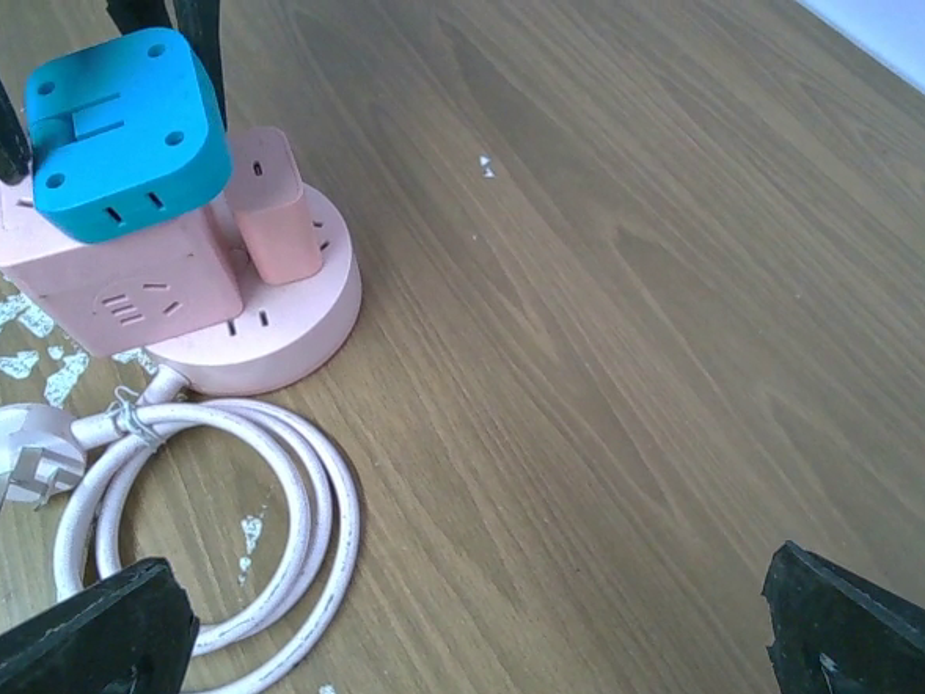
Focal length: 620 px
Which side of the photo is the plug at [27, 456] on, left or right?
Left
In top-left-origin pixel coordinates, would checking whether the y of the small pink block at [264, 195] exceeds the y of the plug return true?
No
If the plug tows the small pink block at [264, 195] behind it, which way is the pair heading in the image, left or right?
Left
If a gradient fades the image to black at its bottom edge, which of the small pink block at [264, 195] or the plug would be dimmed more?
The plug
